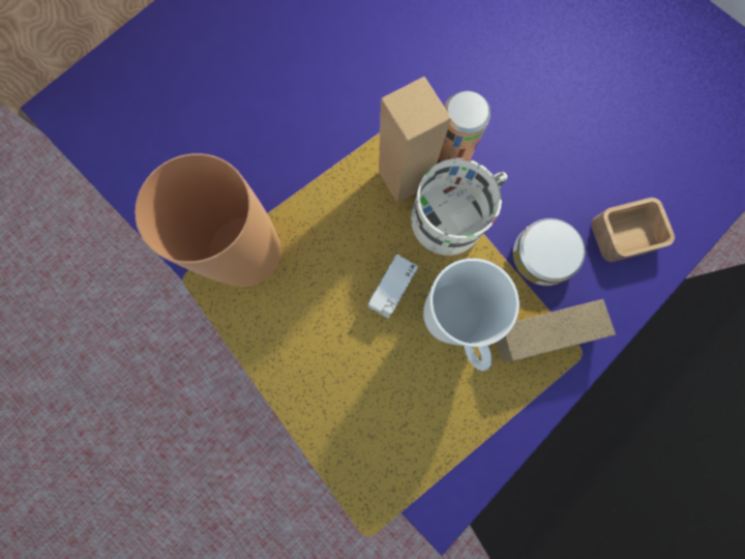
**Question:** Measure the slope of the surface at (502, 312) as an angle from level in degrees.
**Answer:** 87°.

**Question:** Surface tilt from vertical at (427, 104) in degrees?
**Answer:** 90°.

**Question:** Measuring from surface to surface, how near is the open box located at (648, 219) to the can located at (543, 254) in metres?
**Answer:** 0.036 m.

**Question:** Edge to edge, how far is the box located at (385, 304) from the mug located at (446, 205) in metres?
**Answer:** 0.034 m.

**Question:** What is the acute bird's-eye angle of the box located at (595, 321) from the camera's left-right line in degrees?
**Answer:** 14°.

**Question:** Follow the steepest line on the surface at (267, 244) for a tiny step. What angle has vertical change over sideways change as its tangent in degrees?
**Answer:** 88°.

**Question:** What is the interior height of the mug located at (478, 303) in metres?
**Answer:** 0.118 m.

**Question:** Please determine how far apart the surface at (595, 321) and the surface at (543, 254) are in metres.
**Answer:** 0.103 m.

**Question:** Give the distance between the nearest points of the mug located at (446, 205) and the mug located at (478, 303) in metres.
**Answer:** 0.035 m.

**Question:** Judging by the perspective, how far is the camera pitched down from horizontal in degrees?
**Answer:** 80°.

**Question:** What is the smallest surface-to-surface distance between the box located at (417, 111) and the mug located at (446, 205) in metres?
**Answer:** 0.005 m.

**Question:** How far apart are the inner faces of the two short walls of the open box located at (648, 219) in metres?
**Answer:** 0.071 m.

